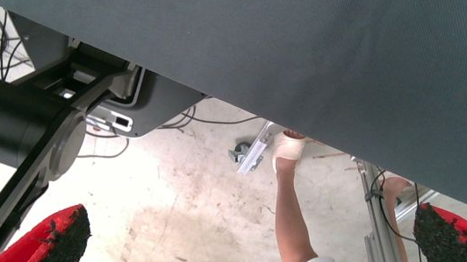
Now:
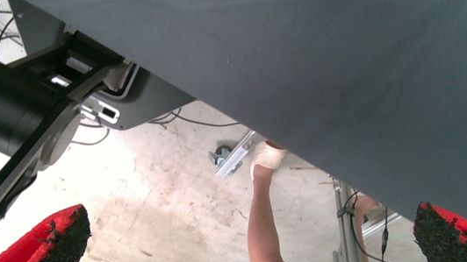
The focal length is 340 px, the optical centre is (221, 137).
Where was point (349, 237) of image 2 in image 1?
[380, 220]
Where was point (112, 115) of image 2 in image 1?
[126, 123]
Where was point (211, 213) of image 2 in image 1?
[239, 212]
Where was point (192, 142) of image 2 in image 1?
[211, 142]
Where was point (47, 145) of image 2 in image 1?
[54, 153]
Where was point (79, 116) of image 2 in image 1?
[86, 124]
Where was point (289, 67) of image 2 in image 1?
[252, 29]
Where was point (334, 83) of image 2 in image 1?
[303, 39]
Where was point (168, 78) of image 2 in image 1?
[135, 60]
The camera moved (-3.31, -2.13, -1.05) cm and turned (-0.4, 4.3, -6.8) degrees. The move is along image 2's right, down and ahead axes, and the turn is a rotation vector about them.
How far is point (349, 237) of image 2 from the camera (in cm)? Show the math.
Match in image 1: (380, 220)
Lens distortion: small
With the camera's turn undone = (380, 220) rotated by (0.4, -4.3, 6.8) degrees = (339, 231)
Shift in x = 339 - 349 = -10 px
Pixels from centre = 339 - 221 = 118 px
Depth = (focal length · move right - pixels from centre · move ahead) / shift = (340 · (-3.31) - 118 · (-1.05)) / (-10) = (-1125.4 - (-123.9)) / (-10) = -1001.5 / (-10) = 100.2 cm
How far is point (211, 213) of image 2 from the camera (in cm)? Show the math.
Match in image 1: (239, 212)
Lens distortion: small
With the camera's turn undone = (239, 212) rotated by (0.4, -4.3, 6.8) degrees = (205, 210)
Shift in x = 205 - 211 = -6 px, too small to triangulate
Estimated depth ≈ 182.9 cm
